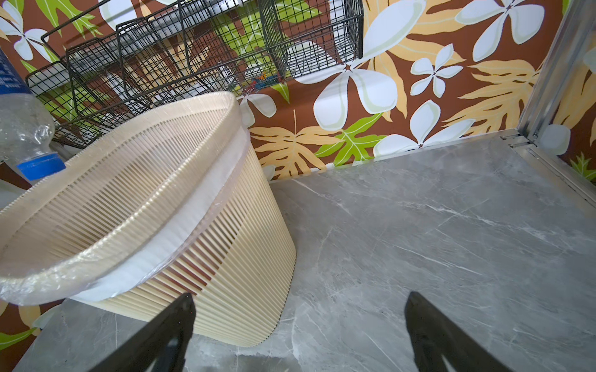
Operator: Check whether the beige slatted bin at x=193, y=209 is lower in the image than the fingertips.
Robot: No.
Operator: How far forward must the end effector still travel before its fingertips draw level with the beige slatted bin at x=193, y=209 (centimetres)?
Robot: Approximately 8.8 cm.
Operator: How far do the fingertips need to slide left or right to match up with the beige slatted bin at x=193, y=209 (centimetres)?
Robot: Maybe 8.5 cm left.
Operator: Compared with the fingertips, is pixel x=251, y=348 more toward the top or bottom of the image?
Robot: Pixel x=251, y=348 is closer to the bottom edge than the fingertips.
